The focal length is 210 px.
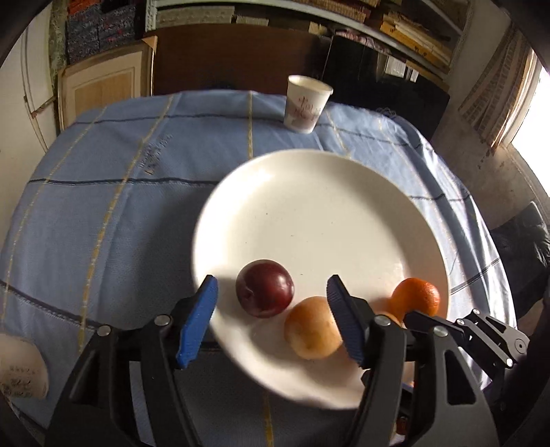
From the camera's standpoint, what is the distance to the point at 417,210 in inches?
8.56

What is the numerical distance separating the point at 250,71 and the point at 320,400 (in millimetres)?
1183

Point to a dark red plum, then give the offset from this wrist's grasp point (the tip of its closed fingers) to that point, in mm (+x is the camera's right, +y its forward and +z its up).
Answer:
(265, 288), offset (-4, -1, -4)

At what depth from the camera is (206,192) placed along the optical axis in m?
0.217

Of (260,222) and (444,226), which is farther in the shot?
(444,226)

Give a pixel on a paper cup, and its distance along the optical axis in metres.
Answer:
[307, 102], 0.275 metres

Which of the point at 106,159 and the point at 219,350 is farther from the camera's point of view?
the point at 106,159

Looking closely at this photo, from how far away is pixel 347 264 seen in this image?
19.5 centimetres

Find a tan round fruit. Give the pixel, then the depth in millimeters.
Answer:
[311,328], 121 millimeters

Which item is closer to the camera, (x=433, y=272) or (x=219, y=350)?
(x=219, y=350)

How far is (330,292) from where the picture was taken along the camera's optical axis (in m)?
0.114

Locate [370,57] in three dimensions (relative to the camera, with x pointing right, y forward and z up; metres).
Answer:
(0.510, 0.745, 0.880)

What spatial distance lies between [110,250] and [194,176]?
0.407ft

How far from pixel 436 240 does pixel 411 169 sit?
0.219 m

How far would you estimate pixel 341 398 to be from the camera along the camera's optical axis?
0.326ft

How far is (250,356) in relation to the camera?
0.365 feet

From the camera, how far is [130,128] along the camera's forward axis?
26.6 cm

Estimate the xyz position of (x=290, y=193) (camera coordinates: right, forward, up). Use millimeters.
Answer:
(20, 225, 36)

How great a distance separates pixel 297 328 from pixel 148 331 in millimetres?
91

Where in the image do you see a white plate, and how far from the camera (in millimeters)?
(309, 213), 219 millimeters

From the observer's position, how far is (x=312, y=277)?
18.1 centimetres
